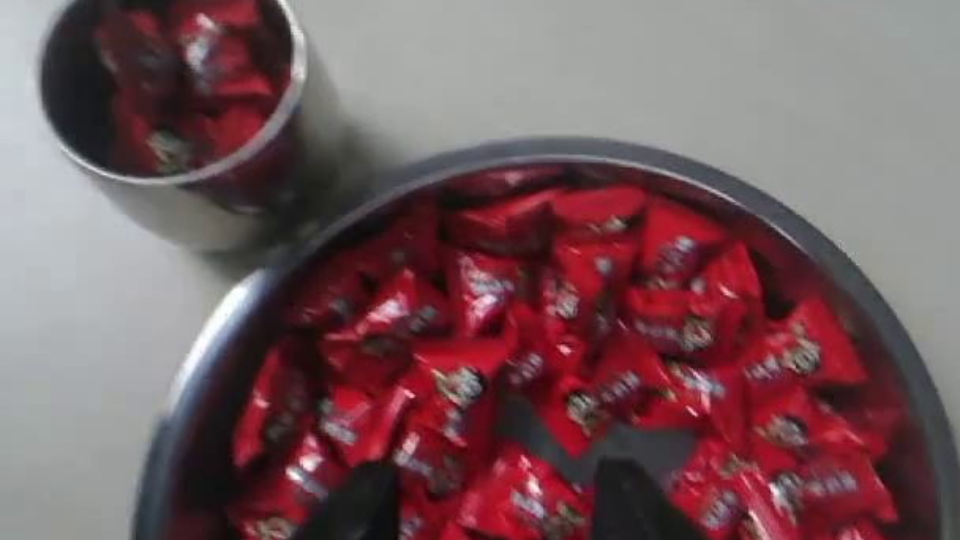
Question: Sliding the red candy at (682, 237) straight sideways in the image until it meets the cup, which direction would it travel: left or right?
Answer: Left.

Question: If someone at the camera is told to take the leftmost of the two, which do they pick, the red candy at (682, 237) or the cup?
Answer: The cup.

